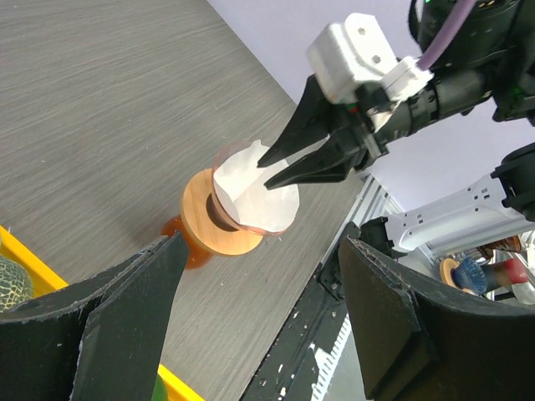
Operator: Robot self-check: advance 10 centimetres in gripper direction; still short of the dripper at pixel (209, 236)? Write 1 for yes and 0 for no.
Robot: 1
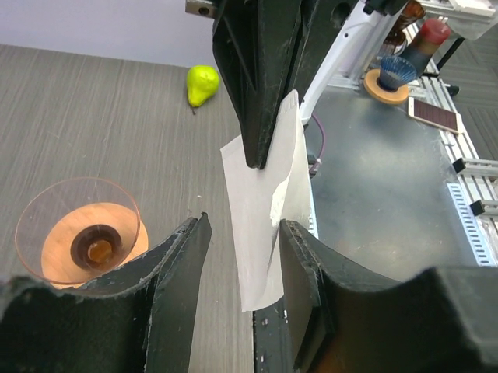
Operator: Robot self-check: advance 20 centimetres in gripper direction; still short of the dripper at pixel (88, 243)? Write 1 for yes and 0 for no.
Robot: 0
